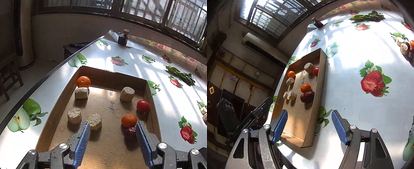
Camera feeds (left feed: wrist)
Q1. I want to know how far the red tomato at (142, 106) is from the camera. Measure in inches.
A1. 9.8 inches

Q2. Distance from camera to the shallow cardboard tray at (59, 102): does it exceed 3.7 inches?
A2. yep

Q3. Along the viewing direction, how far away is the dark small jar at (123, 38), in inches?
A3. 24.1 inches

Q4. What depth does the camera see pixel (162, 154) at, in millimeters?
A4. 62 millimeters

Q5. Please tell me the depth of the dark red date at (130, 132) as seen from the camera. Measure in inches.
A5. 7.6 inches

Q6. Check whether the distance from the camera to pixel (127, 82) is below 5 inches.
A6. nope

